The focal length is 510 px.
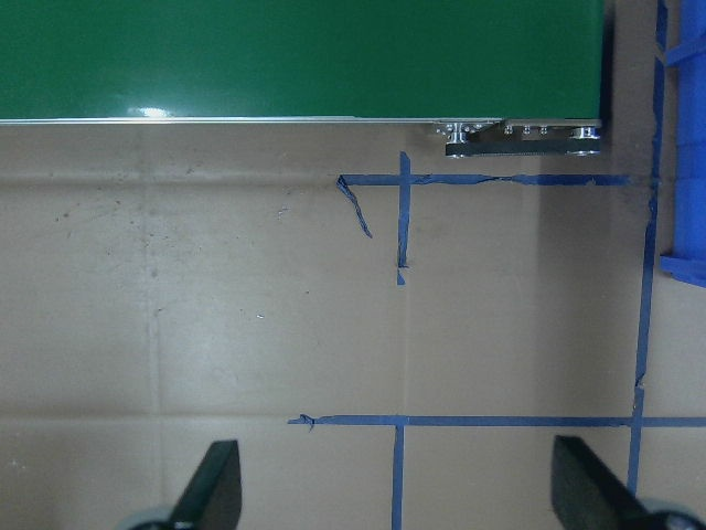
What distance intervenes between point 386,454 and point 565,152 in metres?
0.331

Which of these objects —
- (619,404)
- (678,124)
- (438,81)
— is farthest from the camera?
(619,404)

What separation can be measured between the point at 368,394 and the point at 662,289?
0.304 m

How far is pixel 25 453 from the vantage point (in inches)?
20.49

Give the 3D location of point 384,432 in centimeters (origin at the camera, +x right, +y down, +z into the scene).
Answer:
(3.0, 16.7, 51.5)

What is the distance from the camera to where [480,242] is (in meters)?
0.493

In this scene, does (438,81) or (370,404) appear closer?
(438,81)

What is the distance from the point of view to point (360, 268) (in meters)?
0.497

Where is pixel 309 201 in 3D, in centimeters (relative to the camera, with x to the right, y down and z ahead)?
(-4.3, -6.2, 49.0)

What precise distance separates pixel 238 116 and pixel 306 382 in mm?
260

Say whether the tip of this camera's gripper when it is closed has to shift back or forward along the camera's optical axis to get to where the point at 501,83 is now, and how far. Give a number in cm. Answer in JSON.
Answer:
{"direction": "forward", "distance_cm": 24.9}

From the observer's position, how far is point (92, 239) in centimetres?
49.6

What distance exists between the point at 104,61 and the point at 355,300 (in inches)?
11.74

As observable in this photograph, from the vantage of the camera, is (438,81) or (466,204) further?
(466,204)

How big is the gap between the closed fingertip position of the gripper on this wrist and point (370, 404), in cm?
36.1

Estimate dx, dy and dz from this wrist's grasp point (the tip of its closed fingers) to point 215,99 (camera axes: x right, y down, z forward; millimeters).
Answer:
(-124, -192, 252)

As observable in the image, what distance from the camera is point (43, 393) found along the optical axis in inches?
20.21

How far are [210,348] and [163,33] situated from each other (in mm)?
285

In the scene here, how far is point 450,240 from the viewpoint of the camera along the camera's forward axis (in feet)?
1.618

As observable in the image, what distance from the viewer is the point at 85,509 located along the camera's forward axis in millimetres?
528

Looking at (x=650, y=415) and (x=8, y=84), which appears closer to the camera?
(x=8, y=84)

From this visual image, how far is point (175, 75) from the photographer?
412mm

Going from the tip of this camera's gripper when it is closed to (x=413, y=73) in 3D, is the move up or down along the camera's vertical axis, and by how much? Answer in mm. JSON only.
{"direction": "up", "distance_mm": 213}

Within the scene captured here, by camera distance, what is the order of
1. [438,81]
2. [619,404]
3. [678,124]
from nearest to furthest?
[438,81] < [678,124] < [619,404]

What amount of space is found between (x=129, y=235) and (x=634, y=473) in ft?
1.828

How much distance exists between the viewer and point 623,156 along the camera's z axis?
0.482 meters

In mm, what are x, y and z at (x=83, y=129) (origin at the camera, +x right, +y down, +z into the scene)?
(-257, -130, 485)
